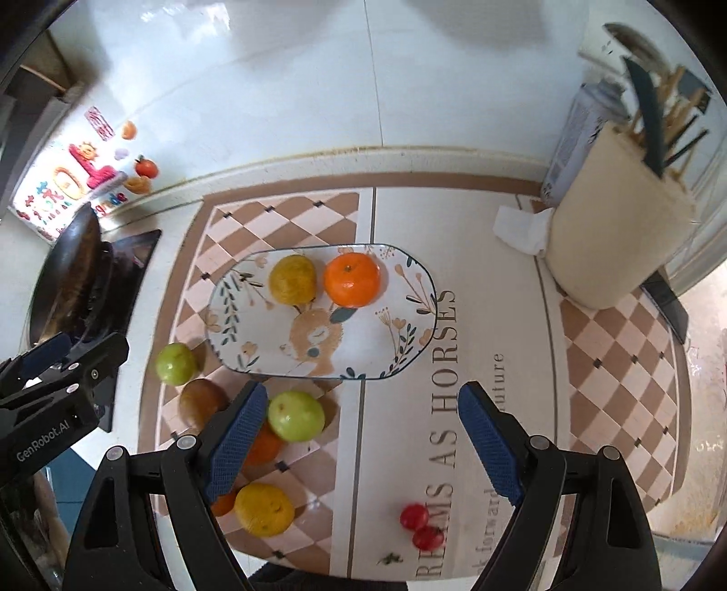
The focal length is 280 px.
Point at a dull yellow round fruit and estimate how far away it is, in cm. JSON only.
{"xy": [291, 278], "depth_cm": 28.5}
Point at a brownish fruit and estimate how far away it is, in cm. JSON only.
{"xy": [199, 402], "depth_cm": 24.9}
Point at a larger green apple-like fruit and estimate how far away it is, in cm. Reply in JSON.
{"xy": [296, 416], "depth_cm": 24.0}
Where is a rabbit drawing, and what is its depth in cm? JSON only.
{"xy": [315, 338], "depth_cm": 31.1}
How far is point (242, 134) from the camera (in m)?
0.342
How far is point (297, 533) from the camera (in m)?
0.232
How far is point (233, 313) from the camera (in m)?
0.333
